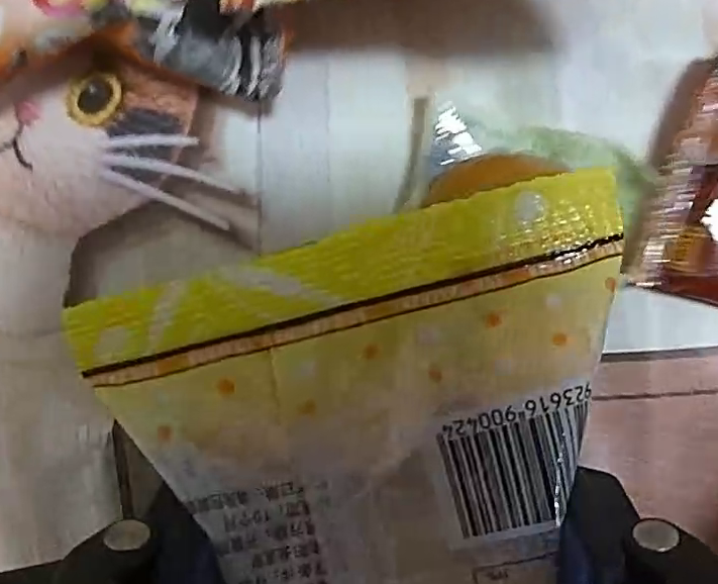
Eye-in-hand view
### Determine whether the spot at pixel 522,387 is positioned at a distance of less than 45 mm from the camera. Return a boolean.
false

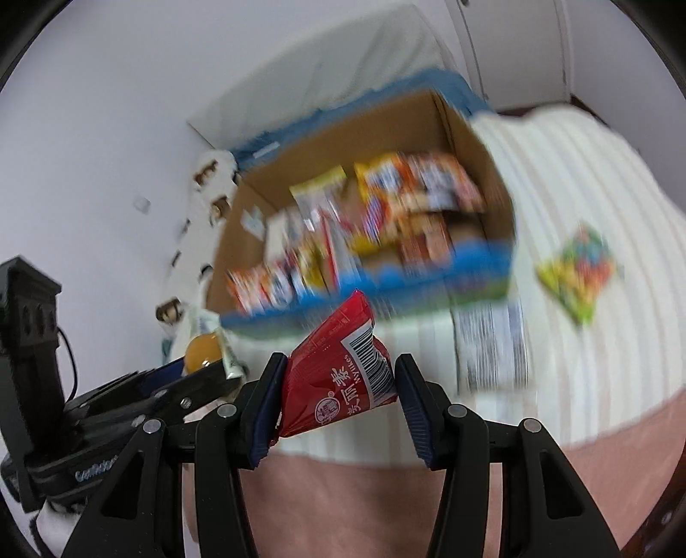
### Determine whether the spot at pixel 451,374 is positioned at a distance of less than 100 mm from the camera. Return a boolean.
false

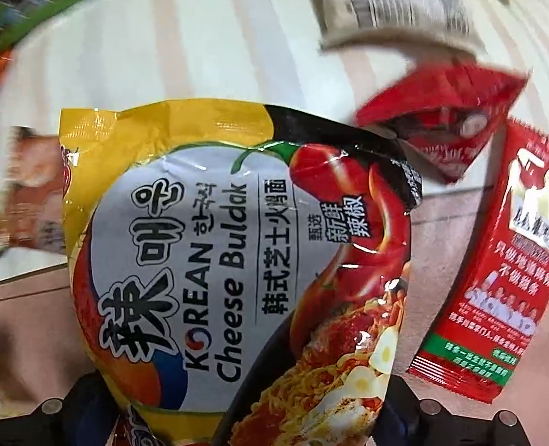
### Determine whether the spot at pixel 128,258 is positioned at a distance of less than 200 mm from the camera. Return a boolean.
true

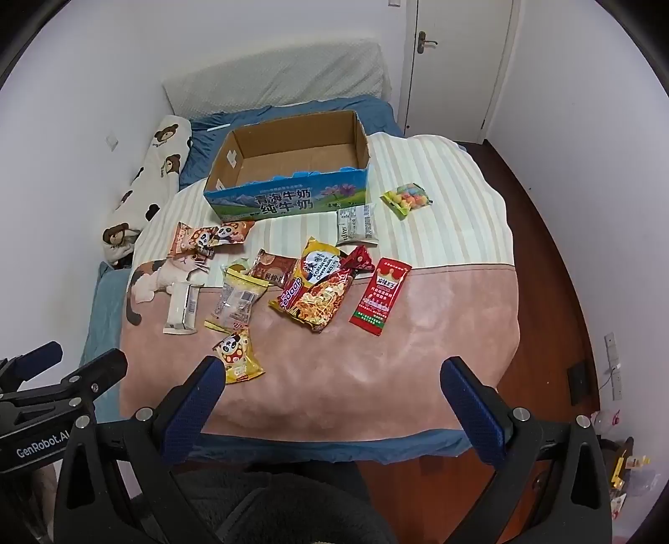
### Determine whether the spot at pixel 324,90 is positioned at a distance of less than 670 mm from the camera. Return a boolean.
false

